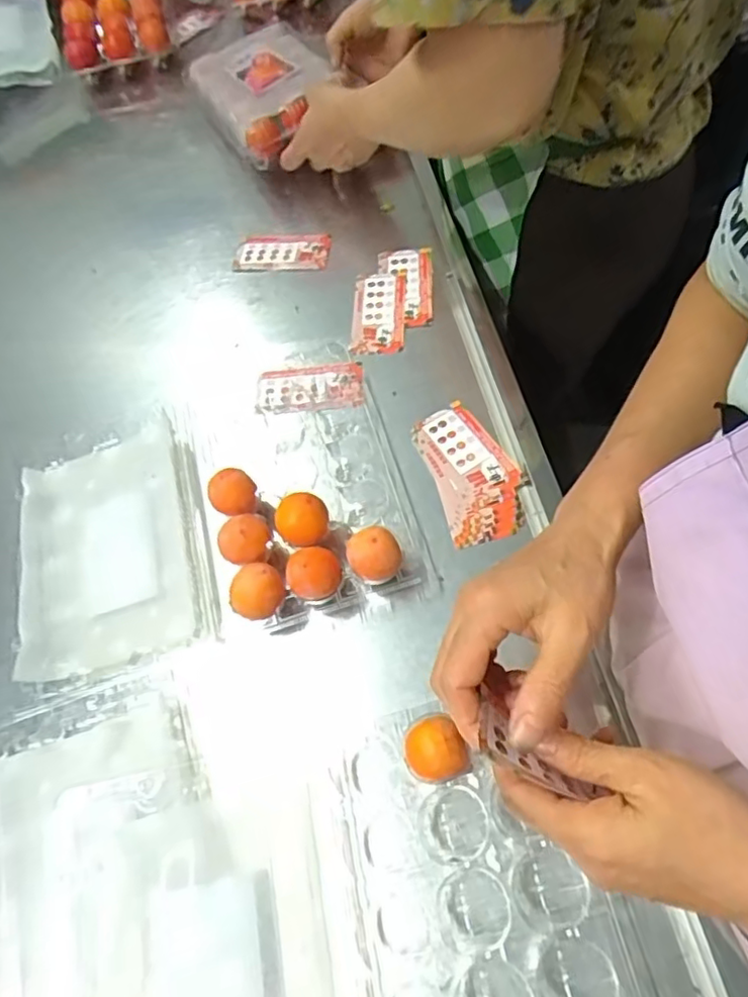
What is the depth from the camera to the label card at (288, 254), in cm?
65.9
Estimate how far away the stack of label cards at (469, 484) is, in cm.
52.1
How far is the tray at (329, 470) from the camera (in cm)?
51.4
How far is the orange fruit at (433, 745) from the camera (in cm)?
40.8
